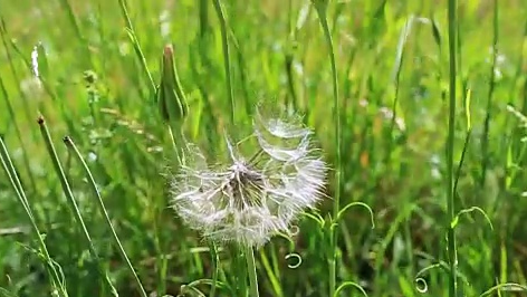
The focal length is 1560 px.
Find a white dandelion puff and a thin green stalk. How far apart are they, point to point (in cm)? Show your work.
White dandelion puff: pixel (251, 184), depth ≈ 75.4 cm
Thin green stalk: pixel (79, 219), depth ≈ 72.3 cm
Difference in the image plane ≈ 8.0 cm
Depth difference = 75.4 - 72.3 = 3.1 cm
Distance = √(difference in the image plane² + depth difference²) = √(8.0² + 3.1²) = 8.6 cm
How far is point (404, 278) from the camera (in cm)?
102.3
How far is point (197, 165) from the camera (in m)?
0.756
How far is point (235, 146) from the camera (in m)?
0.750
